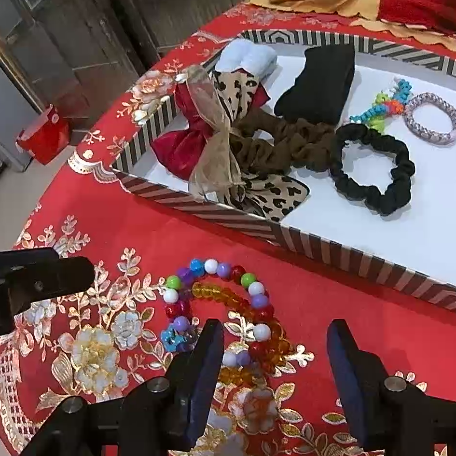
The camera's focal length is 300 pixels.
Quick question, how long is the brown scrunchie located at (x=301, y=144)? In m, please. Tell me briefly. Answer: around 0.067 m
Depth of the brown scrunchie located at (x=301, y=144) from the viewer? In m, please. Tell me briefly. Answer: Somewhere near 0.193 m.
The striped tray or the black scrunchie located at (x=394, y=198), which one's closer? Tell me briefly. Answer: The striped tray sits closer.
